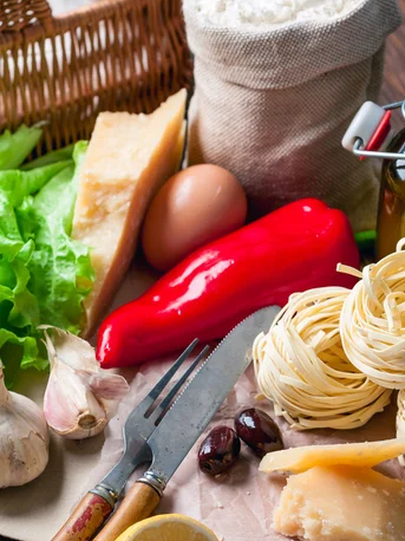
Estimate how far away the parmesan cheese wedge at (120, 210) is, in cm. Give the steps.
Edges: (169, 97), (89, 336)
Real size: about 11.7 cm
Size in the image = sqrt((169 - 89)^2 + (336 - 97)^2) = 252 px
Focal length: about 1270 px
Depth = focal length * real size / size in the image = 1270 * 11.7 / 252 = 59.0 cm
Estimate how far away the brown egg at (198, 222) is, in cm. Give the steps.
Edges: (141, 247), (242, 187)
Real size: about 5.4 cm
Size in the image = sqrt((242 - 141)^2 + (247 - 187)^2) = 117 px
Depth = focal length * real size / size in the image = 1270 * 5.4 / 117 = 58.6 cm
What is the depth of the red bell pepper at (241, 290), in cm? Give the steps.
Edges: (98, 335), (353, 234)
Real size: about 12.3 cm
Size in the image = sqrt((353 - 98)^2 + (335 - 234)^2) = 274 px
Depth = focal length * real size / size in the image = 1270 * 12.3 / 274 = 57.0 cm
